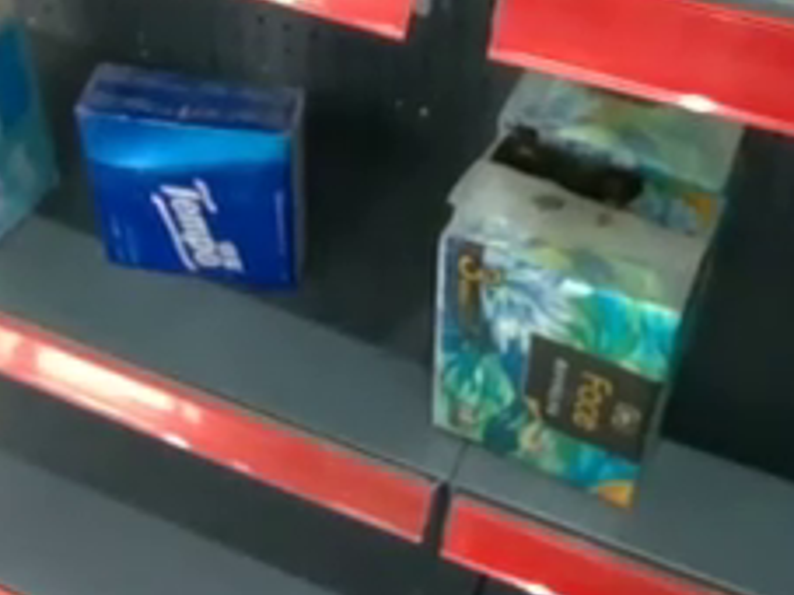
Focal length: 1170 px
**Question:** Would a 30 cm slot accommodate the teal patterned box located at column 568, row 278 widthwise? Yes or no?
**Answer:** yes

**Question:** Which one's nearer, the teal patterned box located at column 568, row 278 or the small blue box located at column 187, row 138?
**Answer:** The teal patterned box is the nearer one.

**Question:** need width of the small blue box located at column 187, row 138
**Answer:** About 14.1 cm, judging by the image.

